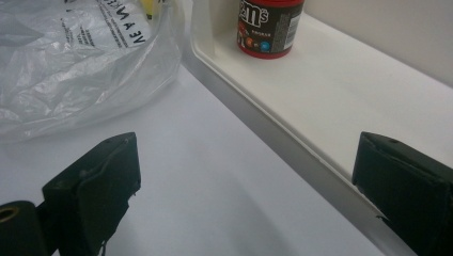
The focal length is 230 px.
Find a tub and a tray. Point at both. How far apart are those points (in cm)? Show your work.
Tub: at (269, 26), depth ≈ 22.4 cm
Tray: at (343, 80), depth ≈ 23.9 cm
Gap across the image ≈ 9.3 cm
Depth gap = 23.9 − 22.4 = 1.5 cm
Total distance = √(gap across the image² + depth gap²) = √(9.3² + 1.5²) = 9.4 cm
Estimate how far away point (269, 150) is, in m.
0.18
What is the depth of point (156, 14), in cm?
27.4
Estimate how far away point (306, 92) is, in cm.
22.6
